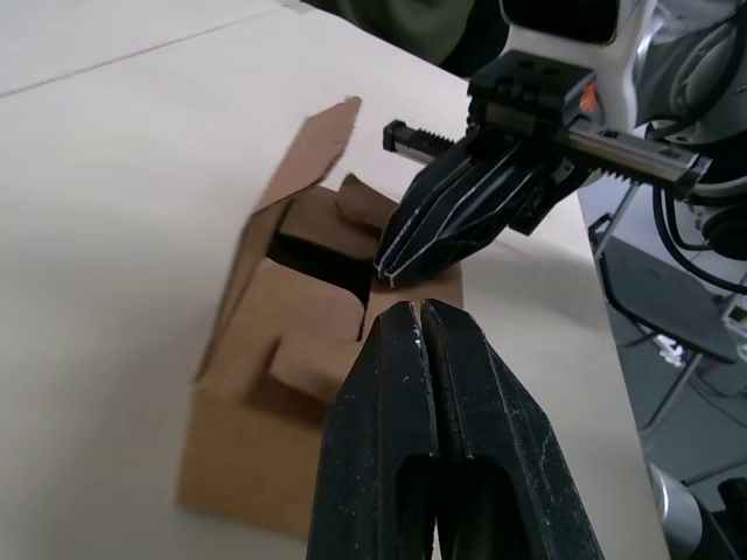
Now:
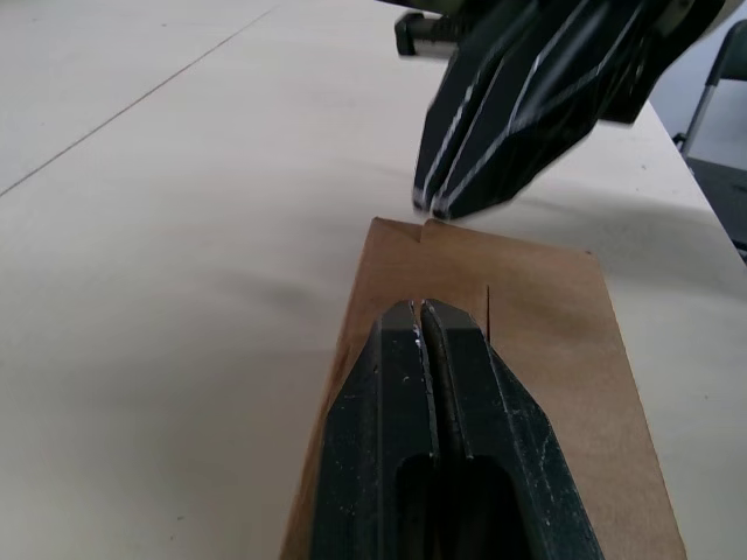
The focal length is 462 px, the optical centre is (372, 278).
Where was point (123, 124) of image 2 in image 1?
[111, 81]
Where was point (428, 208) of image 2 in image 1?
moved
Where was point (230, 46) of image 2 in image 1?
[224, 39]
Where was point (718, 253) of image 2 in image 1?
[589, 299]
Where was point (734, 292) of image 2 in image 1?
[592, 328]
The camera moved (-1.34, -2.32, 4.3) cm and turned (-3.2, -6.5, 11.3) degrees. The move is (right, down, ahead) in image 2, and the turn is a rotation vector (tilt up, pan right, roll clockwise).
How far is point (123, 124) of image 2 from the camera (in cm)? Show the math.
In image 1: (111, 81)
Lens distortion: small
Without the rotation = (111, 81) rotated by (3.2, 6.5, -11.3) degrees = (137, 111)
Disparity in x = 137 − 123 = 14 px
Pixels from centre = 137 − 372 = -235 px
Depth = (focal length × move right − pixels from centre × move ahead) ÷ disparity = (462 × (-1.34) − (-235) × 4.3) ÷ 14 = (-619.08 − (-1010.5)) ÷ 14 = 391.42 ÷ 14 = 28.0 cm
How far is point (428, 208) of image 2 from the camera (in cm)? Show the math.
In image 1: it moved, so can't triangulate
Depth by eye ≈ 9.0 cm
